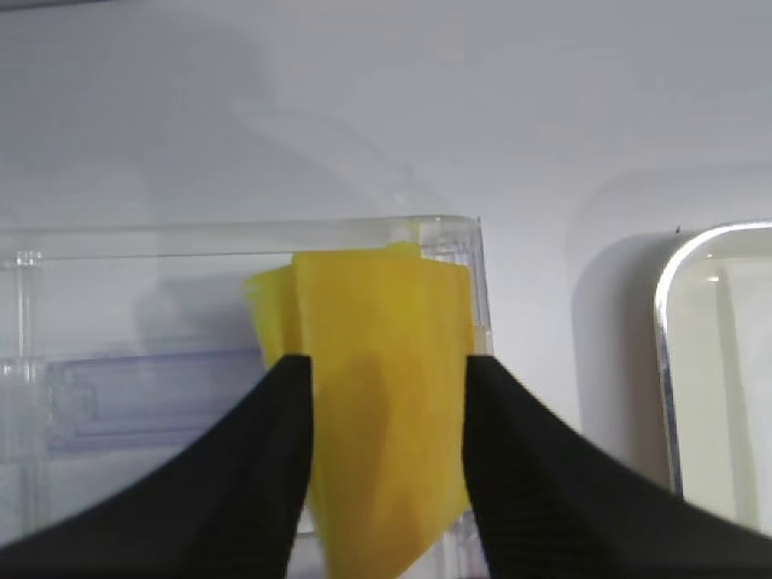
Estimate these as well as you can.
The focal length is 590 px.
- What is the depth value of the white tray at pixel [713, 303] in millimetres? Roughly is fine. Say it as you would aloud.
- two hundred sixteen millimetres
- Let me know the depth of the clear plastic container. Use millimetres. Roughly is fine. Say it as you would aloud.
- two hundred twenty-nine millimetres
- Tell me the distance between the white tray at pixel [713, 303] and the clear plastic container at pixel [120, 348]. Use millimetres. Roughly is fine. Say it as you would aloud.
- two hundred twenty-two millimetres
